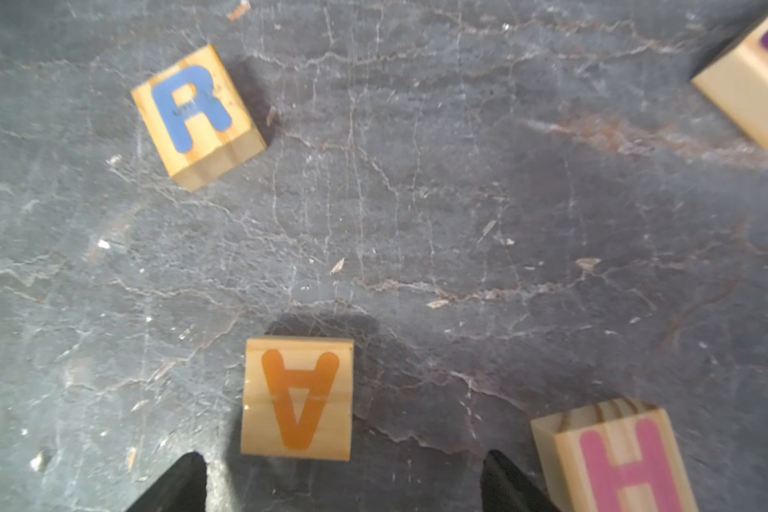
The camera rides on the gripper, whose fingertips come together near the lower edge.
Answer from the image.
Q: How far back from the lens is the block @ (296, 399)?
A: around 10 cm
Q: In the image from the wrist camera, what shift lines the gripper up on the block @ (296, 399)?
A: left by 1 cm, then up by 2 cm
